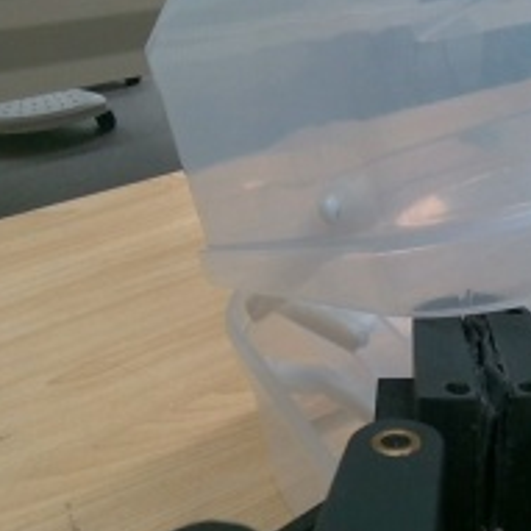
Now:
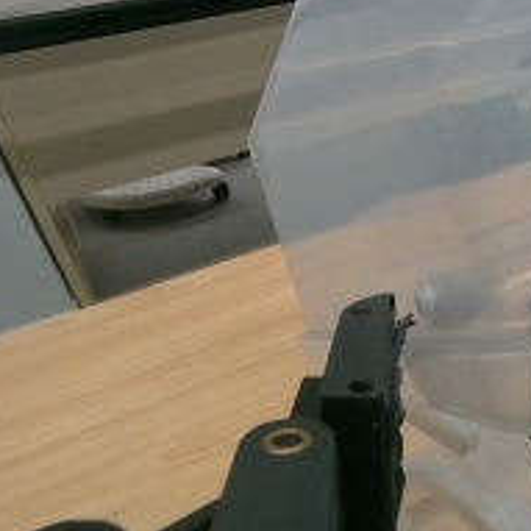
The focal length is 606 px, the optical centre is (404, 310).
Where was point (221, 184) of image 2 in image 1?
[106, 113]
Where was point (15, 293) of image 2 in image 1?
out of view
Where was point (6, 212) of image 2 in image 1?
out of view
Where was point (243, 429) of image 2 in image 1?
[137, 355]
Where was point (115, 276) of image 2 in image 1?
out of view
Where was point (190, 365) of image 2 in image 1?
[78, 292]
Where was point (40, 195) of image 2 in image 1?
out of view
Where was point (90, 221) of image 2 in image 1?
out of view
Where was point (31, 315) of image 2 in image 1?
out of view
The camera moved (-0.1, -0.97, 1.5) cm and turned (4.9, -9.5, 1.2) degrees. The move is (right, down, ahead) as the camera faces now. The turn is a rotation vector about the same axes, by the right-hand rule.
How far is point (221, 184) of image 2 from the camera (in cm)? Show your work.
Same point in image 1: (106, 113)
Lens distortion: small
Corrected for the turn = (106, 113) rotated by (-4.9, 9.5, -1.2) degrees = (224, 184)
Parallax in x = 224 - 221 = 3 px, too small to triangulate
Depth ~ 193.7 cm
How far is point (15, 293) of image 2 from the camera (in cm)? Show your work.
Same point in image 1: out of view, so can't triangulate
Depth ~ 126.8 cm
